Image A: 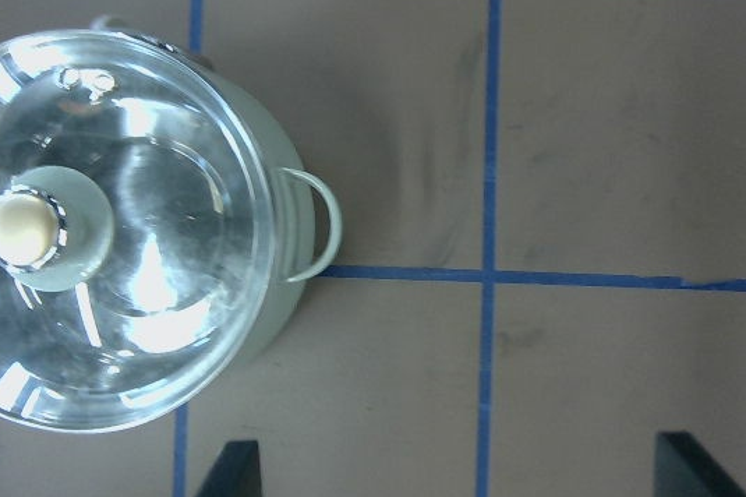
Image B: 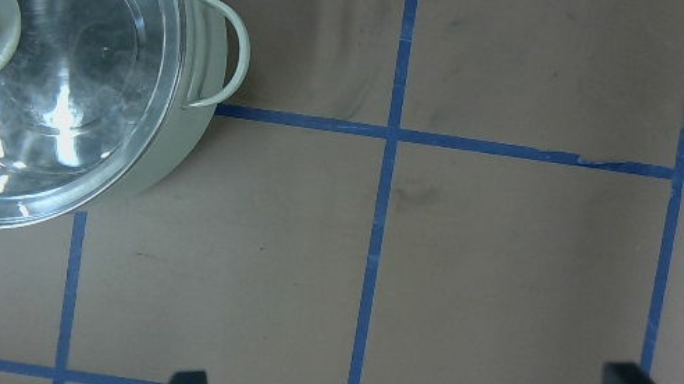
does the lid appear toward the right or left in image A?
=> left
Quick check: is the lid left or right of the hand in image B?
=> left
